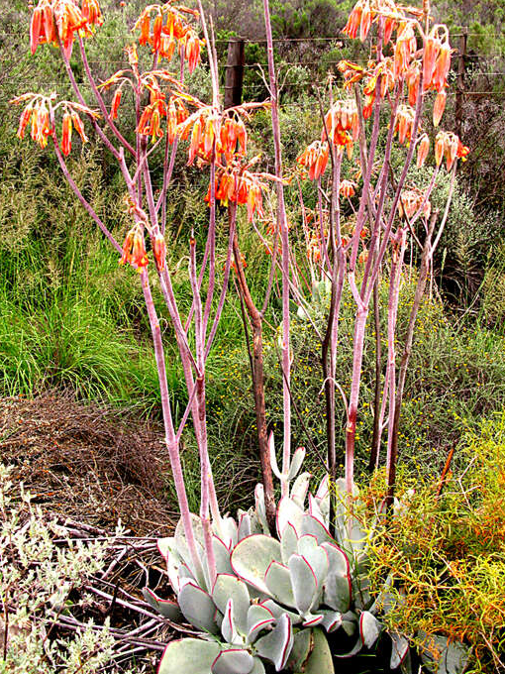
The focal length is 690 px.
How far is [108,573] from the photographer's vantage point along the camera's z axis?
83.0 inches

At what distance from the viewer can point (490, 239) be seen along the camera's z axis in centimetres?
502

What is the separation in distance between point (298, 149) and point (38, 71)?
233 cm

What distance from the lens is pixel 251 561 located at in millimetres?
1745

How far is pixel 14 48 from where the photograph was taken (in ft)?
19.2

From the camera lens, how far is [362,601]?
5.62 ft

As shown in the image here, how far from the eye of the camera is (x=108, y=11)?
30.1ft

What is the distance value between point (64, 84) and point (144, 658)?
518cm

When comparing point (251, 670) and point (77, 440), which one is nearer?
point (251, 670)

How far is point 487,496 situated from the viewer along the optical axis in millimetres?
1686

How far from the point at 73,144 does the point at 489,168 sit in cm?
326

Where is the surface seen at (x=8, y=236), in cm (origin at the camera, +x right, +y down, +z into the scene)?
(-126, -52, 356)

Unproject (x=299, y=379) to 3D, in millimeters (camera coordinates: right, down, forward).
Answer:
(209, 187, 3103)

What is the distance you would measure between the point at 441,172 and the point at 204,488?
4.52 meters

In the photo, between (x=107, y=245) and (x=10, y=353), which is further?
(x=107, y=245)

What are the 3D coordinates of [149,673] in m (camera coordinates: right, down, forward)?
(-0.27, 0.89, 1.86)

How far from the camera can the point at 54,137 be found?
130 cm

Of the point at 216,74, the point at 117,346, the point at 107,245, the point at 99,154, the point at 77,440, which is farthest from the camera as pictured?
the point at 99,154

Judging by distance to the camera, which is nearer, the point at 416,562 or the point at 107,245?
the point at 416,562

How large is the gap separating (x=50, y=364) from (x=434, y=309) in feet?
6.23

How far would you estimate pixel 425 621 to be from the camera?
4.69 feet

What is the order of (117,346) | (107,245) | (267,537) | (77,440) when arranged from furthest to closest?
(107,245) → (117,346) → (77,440) → (267,537)

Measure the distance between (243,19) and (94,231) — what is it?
686cm
